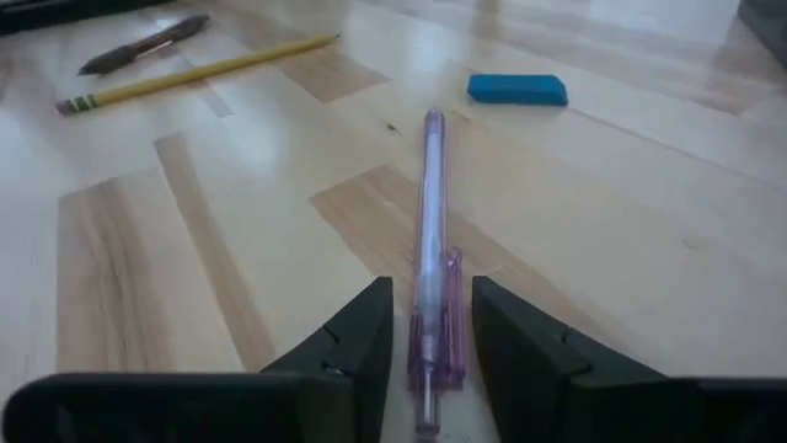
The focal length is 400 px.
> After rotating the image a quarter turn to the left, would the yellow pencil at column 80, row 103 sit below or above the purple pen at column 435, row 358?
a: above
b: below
b: below
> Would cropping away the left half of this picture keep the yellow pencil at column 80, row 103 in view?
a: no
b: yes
a: no
